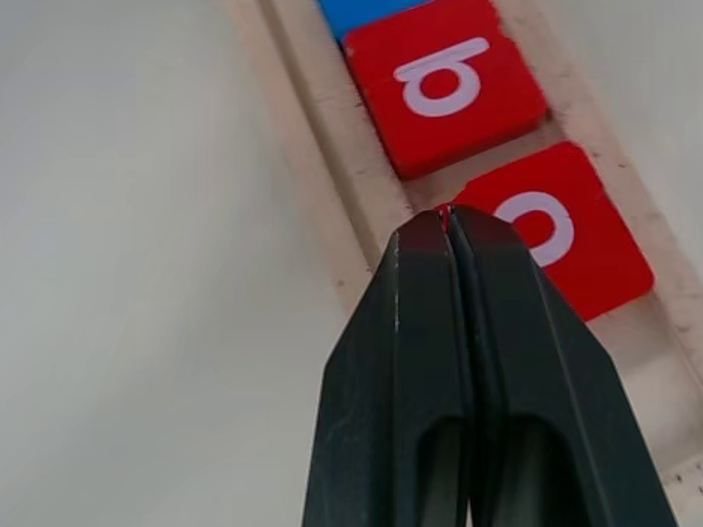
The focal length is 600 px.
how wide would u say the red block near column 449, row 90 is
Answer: approximately 1.2 in
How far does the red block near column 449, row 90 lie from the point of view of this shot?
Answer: approximately 4.5 in
